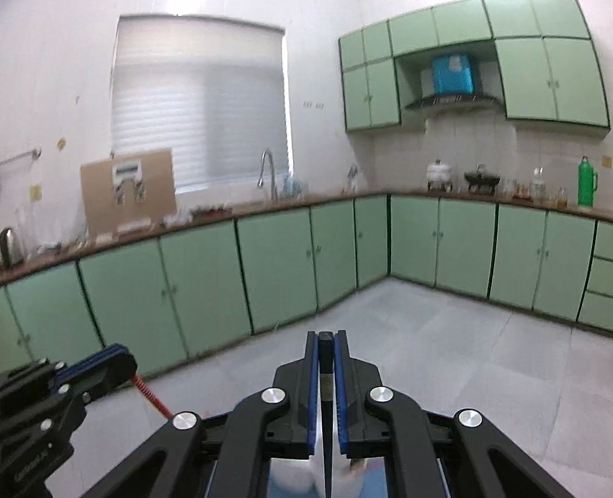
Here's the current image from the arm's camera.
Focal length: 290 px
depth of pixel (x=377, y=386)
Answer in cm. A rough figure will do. 8 centimetres
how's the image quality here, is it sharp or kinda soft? it's a bit soft and grainy, though the main things in the room are still easy to make out.
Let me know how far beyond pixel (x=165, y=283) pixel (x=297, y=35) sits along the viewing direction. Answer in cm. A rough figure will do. 80 centimetres
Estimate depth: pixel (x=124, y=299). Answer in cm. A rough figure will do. 118 centimetres
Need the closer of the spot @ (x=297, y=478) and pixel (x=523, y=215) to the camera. the spot @ (x=297, y=478)
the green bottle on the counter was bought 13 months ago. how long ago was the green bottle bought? it was bought 13 months ago.
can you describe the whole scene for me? it's a kitchen with light green cabinets running along two walls under a dark countertop, plus more green cabinets up high around a range hood. there's a window with a pale blind, a tall faucet, some pots and a green bottle on the counter, and a light tiled floor. black robot gripper parts show up in the foreground.
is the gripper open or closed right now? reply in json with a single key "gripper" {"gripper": "closed"}
